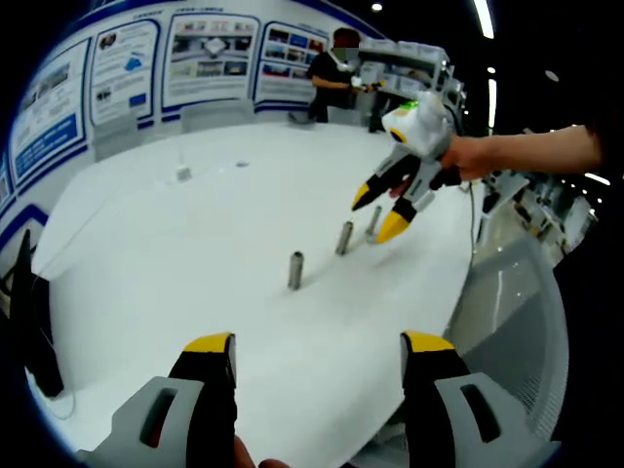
closer to camera: point [272, 91] or point [387, 117]?
=> Point [387, 117]
Let me know the depth of point [318, 224]. Measure in m.
=> 0.374 m
Point [273, 81] to point [272, 91], how far? Measure in m.
=> 0.127 m
the depth at point [328, 250]? Measure in m.
=> 0.329 m
the depth at point [306, 287]? Measure in m.
=> 0.267 m
From this vantage point, how far off is point [302, 105]? Measure in m.
=> 2.346 m
